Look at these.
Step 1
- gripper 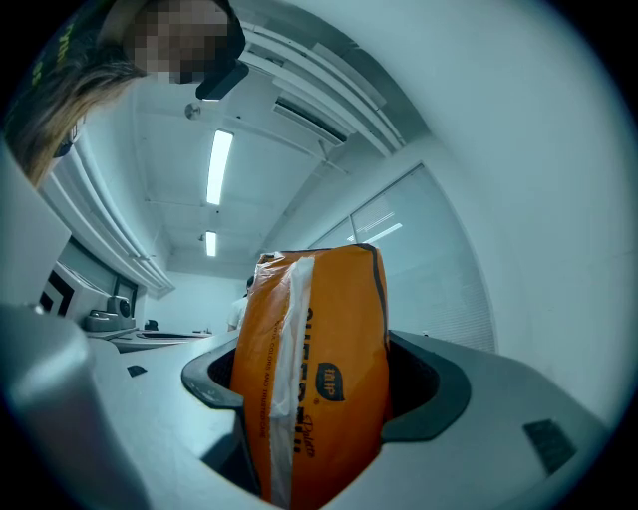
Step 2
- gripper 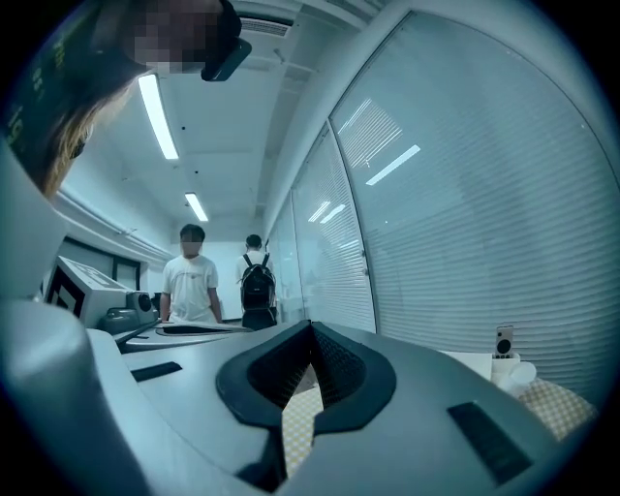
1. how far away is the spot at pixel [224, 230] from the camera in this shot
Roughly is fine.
It's about 4.2 m away.
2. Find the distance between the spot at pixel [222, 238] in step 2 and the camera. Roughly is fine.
Close to 4.1 m.
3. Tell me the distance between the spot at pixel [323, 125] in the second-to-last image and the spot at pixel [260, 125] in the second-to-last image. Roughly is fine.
Best guess: 0.9 m.
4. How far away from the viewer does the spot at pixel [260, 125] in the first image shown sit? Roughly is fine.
Close to 1.6 m.
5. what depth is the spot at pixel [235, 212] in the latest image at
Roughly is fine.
That's 4.2 m.
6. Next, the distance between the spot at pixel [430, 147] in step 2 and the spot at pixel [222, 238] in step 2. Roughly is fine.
Approximately 5.0 m.
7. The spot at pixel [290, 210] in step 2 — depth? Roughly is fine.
Its depth is about 2.1 m.
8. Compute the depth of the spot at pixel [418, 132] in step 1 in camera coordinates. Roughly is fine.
Estimated at 1.2 m.
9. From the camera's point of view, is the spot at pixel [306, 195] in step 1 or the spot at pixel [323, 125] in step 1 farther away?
The spot at pixel [306, 195] in step 1 lies farther out.
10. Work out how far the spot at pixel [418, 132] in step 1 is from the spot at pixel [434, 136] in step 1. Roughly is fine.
0.2 m or so.
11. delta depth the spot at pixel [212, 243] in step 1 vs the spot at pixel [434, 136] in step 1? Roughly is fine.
By about 1.8 m.
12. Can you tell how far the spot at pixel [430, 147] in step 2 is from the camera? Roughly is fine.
0.4 m.
